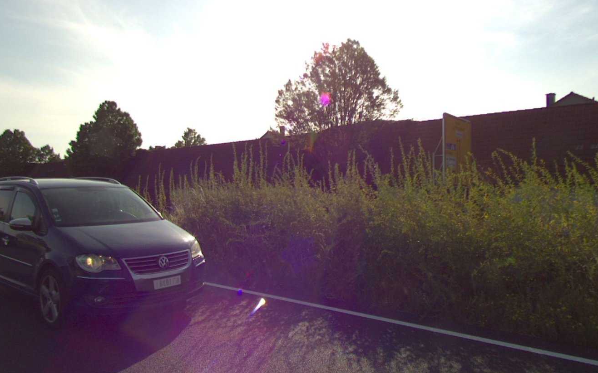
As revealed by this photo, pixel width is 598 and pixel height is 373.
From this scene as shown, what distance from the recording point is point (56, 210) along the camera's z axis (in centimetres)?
775

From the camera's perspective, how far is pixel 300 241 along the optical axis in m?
7.27

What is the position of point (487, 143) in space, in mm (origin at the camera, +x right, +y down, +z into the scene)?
(10247, -2269, 25514)

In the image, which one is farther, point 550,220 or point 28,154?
point 28,154

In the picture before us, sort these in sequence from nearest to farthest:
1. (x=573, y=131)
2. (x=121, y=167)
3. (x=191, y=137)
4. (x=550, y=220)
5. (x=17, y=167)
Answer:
(x=550, y=220), (x=573, y=131), (x=121, y=167), (x=191, y=137), (x=17, y=167)

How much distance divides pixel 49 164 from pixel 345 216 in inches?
2953

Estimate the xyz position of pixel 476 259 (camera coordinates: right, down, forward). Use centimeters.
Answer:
(215, 86, 570)

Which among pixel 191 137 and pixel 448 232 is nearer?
pixel 448 232

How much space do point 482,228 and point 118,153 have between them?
157ft

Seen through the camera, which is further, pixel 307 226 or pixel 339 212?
pixel 339 212

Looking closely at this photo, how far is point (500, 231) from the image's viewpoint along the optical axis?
598 cm

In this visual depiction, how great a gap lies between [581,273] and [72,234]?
247 inches

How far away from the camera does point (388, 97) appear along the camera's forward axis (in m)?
28.6

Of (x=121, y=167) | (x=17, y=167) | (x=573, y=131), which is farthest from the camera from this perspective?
(x=17, y=167)

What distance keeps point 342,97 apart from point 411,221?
22318 mm

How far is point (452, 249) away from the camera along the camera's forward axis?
5.84 m

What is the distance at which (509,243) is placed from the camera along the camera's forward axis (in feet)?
16.6

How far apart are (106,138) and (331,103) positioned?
95.4ft

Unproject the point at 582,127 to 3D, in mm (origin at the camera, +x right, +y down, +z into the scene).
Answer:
(13822, -2818, 23269)

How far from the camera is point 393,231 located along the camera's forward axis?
20.7 ft

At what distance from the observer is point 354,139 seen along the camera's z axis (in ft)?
84.2

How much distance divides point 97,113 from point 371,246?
47932mm

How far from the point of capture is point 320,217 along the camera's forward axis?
744 centimetres
